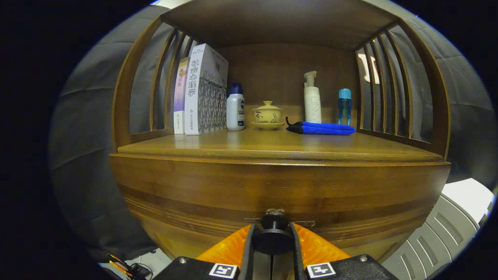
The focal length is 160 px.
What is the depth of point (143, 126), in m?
0.225
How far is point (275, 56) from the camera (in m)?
0.403
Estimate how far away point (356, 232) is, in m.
0.161
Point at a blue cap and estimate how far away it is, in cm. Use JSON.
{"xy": [236, 89], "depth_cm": 33.3}
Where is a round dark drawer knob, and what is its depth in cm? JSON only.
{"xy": [273, 240], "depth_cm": 11.4}
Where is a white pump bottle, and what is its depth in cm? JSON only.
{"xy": [312, 99], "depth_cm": 37.2}
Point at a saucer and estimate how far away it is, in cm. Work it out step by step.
Pixel: (268, 126)
Edge pixels: (254, 126), (281, 126)
Span in the image = 281 - 254 = 27 px
Physical span: about 6.6 cm
Depth = focal length * physical span / span in the image = 160 * 6.6 / 27 = 39.1 cm
